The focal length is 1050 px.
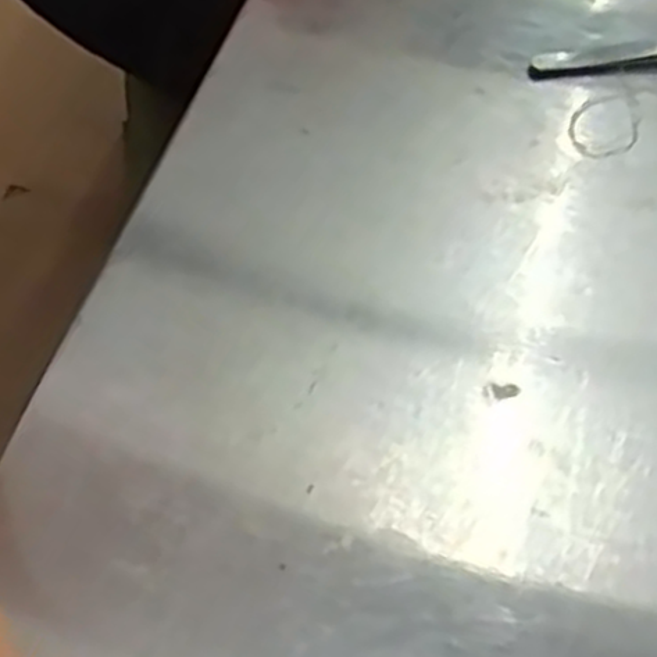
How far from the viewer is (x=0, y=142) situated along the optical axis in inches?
52.12

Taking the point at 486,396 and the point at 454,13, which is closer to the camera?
the point at 486,396

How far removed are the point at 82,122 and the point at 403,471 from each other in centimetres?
103.7

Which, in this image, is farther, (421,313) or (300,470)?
(421,313)

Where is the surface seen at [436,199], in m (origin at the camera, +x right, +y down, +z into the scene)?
(0.039, -0.047, 0.389)

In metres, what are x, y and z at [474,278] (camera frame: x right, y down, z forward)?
(0.050, -0.017, 0.364)

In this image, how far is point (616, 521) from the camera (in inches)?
12.27

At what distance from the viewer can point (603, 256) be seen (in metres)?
0.373

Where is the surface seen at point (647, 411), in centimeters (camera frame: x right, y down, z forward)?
(9.8, 2.6, 33.3)

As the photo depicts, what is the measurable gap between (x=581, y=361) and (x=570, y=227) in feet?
0.194

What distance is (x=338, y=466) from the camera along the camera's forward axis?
0.322 m

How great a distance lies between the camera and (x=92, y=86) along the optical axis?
123.3cm

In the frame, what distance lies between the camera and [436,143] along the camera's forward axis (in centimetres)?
40.7

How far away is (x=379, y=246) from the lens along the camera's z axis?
379mm

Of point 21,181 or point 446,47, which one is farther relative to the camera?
point 21,181

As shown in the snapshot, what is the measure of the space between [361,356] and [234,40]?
165 millimetres

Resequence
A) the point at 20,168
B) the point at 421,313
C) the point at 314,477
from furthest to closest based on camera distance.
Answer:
the point at 20,168, the point at 421,313, the point at 314,477

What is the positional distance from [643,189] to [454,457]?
0.139 metres

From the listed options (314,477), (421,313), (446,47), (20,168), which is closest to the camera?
(314,477)

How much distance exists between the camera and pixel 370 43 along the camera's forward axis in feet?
1.452

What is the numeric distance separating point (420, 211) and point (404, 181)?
16mm

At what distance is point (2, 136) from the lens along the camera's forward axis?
1.320 m

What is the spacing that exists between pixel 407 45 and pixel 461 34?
2.4 centimetres
